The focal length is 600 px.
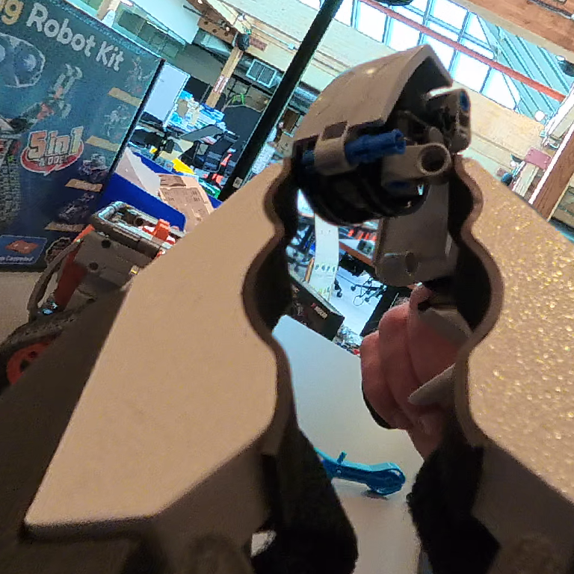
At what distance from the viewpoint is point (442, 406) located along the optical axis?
0.256 metres

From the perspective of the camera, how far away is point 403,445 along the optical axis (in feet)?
2.029

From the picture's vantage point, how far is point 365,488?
50.1cm

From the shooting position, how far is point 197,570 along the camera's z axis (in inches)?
2.45

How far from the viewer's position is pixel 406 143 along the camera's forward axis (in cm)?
13.0

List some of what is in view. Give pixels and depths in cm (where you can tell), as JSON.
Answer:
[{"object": "small grey assembly", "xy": [380, 131], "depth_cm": 13.0}, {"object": "tracked model", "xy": [93, 286]}]

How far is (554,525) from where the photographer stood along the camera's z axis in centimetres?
6.3

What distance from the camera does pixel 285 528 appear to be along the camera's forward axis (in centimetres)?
17.8

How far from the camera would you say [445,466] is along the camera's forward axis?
0.163 metres
